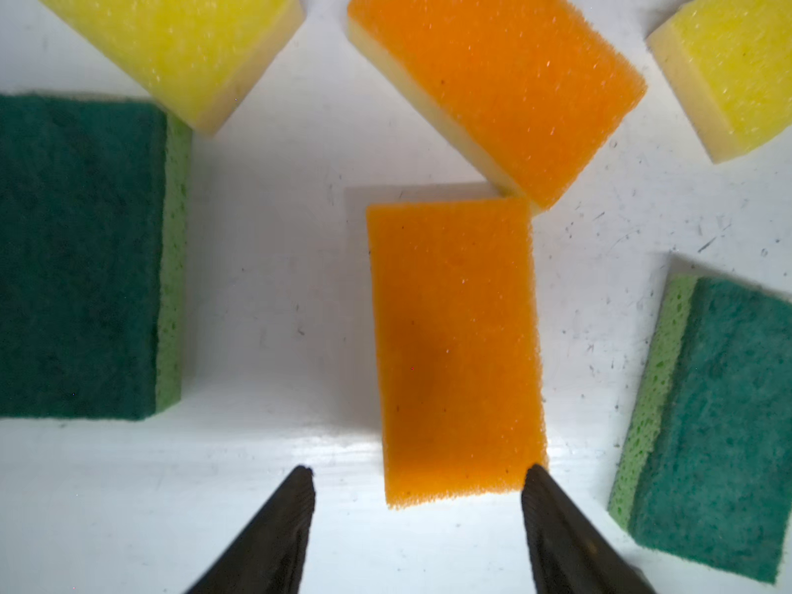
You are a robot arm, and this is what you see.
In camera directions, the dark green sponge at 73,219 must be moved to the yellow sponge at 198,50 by 4.5 cm to the right, 6.3 cm up and 0.4 cm forward.
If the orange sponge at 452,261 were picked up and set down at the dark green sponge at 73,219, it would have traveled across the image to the left.
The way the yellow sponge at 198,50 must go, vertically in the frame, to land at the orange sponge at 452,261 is down.
